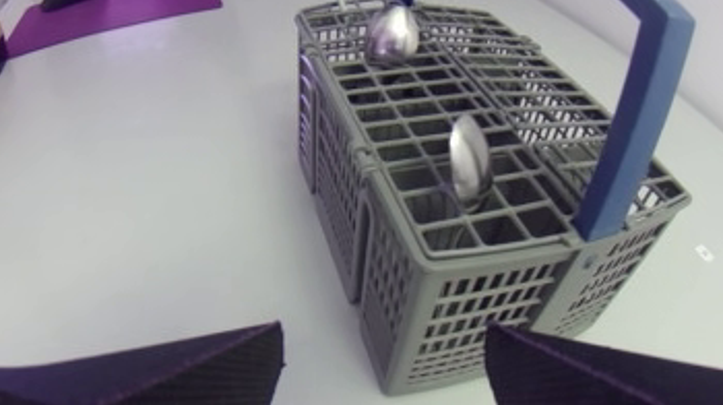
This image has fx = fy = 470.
In reality, the metal spoon seen at x=393, y=25 is 2.7 cm wide.
Comparing the organizer seen at x=525, y=259 with the metal spoon seen at x=393, y=25, the nearer to the camera is the organizer.
The real-world distance between the metal spoon seen at x=393, y=25 and the organizer seen at x=525, y=259 is approximately 13.9 cm.
